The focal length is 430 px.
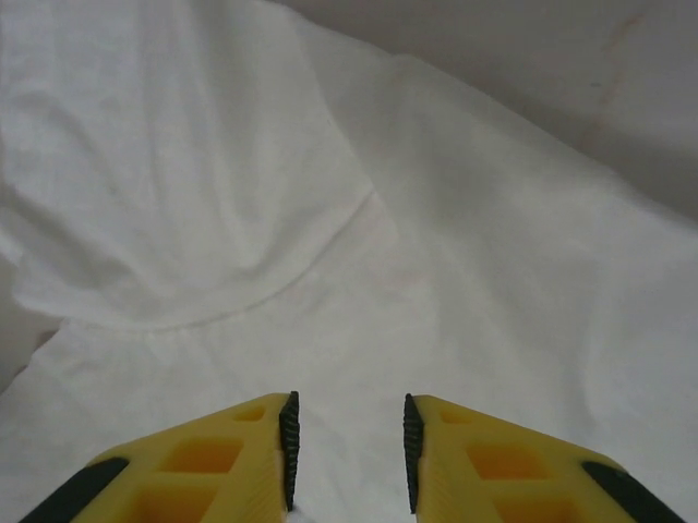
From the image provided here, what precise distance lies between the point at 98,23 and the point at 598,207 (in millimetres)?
196

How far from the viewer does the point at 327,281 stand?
17.2 centimetres

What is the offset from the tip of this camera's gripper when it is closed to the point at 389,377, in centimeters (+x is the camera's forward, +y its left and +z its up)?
(8.4, -1.6, -1.4)

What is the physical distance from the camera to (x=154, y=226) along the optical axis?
0.634 feet

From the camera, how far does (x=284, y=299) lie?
0.599ft

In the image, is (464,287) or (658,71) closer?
(658,71)

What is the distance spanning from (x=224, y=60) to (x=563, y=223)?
0.131m

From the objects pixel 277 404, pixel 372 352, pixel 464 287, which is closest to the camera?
pixel 277 404

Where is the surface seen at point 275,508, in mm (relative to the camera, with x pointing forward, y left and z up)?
(71, 12, -41)

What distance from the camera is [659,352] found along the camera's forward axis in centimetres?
14.0

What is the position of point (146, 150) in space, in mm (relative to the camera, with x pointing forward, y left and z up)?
(181, 85, 47)

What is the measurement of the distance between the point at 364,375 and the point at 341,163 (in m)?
0.088

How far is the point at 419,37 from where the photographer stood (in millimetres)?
133

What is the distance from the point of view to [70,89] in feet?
0.602

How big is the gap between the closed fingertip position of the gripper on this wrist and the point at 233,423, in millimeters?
29

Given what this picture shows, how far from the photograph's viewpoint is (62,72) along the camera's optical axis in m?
0.182

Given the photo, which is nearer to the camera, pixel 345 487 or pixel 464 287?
pixel 464 287

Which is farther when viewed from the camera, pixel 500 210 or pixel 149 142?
pixel 149 142

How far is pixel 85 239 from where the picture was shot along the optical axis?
8.32 inches

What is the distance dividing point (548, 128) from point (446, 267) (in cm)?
5.6

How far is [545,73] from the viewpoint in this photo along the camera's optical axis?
0.409 ft

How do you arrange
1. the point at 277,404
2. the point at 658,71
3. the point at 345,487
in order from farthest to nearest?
1. the point at 345,487
2. the point at 658,71
3. the point at 277,404

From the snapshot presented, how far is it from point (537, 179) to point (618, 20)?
4.6 centimetres

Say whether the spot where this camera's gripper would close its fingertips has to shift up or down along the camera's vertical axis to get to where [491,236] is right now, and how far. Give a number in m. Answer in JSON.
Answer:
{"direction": "up", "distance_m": 0.042}

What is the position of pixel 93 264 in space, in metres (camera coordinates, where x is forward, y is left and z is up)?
(0.215, 0.128, -0.001)

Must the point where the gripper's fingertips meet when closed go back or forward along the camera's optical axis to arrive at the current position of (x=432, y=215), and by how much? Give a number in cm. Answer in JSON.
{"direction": "forward", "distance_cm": 5.6}

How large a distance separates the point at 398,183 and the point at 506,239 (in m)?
0.041
